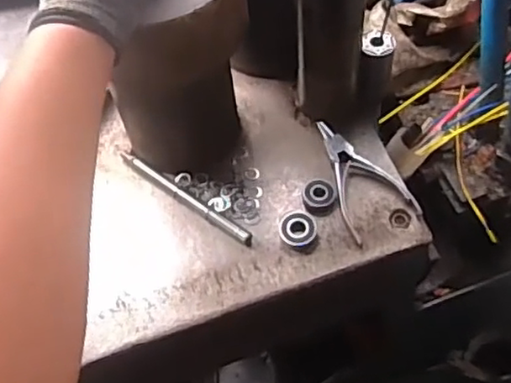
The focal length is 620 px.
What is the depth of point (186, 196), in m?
0.589
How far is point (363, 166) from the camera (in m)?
0.600
